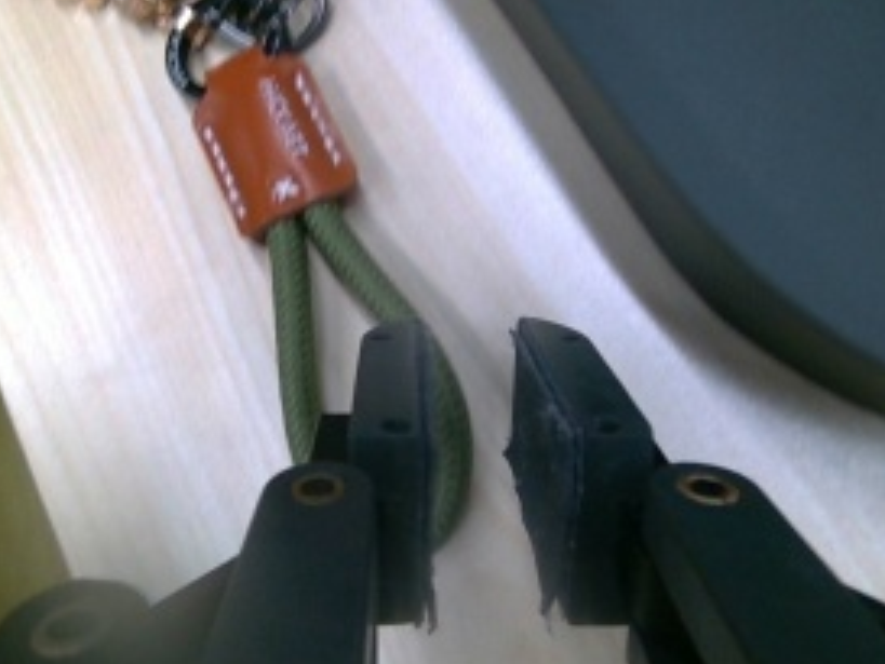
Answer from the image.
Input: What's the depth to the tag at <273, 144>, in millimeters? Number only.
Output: 135
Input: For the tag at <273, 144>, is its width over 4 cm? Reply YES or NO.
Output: NO
